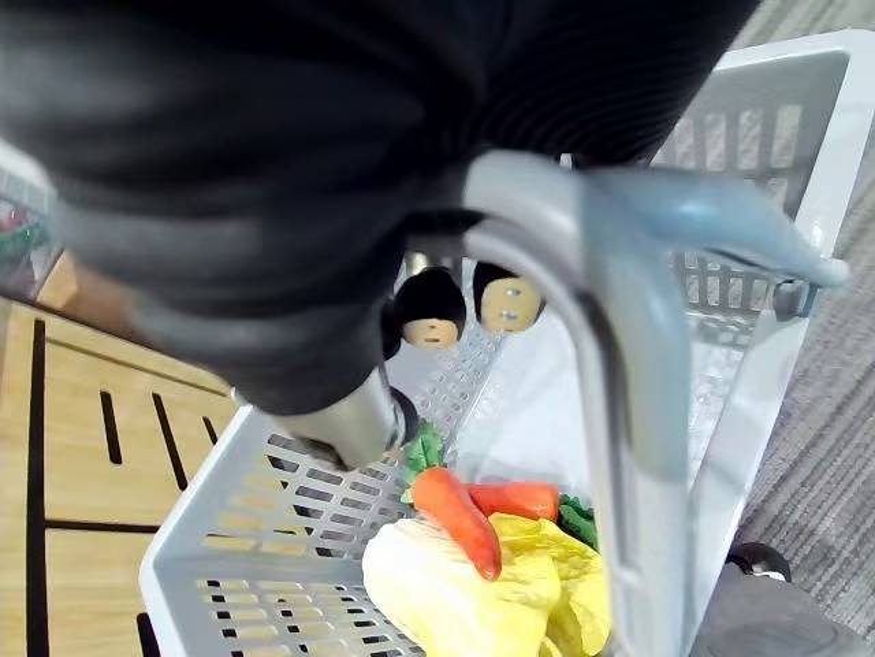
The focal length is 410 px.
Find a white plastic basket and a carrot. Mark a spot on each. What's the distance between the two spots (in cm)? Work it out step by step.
White plastic basket: at (271, 523), depth ~ 30.3 cm
Carrot: at (454, 503), depth ~ 30.6 cm
Offset across the image ~ 13.5 cm
Depth offset = 30.6 - 30.3 = 0.3 cm
Distance = sqrt(offset across the image**2 + depth offset**2) = sqrt(13.5**2 + 0.3**2) = 13.5 cm
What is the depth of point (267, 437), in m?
0.290
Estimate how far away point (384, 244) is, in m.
0.063
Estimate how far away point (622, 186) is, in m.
0.063
